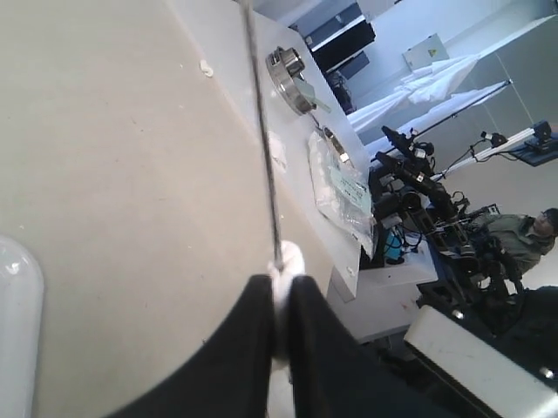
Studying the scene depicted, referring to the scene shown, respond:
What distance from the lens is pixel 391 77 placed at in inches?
214.93

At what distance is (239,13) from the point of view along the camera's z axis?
48.62 inches

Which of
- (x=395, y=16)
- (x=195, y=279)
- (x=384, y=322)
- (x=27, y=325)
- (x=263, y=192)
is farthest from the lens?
(x=395, y=16)

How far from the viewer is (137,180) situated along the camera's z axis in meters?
0.445

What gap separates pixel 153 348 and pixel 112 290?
0.059 metres

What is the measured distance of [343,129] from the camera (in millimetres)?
1891

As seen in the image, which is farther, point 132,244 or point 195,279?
point 195,279

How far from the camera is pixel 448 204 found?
137.0cm

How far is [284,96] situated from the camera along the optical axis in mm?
1178

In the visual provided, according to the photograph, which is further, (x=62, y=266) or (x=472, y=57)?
(x=472, y=57)

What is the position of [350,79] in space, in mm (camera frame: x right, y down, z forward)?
(950, -1423, 5571)

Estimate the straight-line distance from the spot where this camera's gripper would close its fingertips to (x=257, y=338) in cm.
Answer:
3.7

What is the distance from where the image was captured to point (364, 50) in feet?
17.832

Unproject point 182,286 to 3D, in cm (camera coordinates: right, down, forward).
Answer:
(-9.3, 9.6, 42.2)

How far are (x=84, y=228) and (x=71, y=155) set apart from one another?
0.241 ft

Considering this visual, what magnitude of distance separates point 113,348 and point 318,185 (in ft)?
2.310

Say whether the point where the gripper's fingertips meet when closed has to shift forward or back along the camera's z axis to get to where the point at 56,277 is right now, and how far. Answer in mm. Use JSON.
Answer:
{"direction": "forward", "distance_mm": 189}

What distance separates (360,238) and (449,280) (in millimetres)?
784

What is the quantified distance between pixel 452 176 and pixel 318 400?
173.3cm

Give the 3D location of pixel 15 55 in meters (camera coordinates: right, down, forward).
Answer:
(-0.234, -0.120, 0.387)

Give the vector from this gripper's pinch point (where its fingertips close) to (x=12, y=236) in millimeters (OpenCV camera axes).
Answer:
(-182, 0, 176)

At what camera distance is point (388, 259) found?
162.3 centimetres

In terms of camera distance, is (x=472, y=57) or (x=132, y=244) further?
(x=472, y=57)

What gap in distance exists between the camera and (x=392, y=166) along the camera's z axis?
1.407 metres

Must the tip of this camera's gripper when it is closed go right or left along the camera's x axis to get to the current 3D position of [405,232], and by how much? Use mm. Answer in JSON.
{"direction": "right", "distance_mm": 452}

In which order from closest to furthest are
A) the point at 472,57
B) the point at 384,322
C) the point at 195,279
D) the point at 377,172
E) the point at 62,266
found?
1. the point at 62,266
2. the point at 195,279
3. the point at 384,322
4. the point at 377,172
5. the point at 472,57

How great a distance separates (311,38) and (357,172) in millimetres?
4302
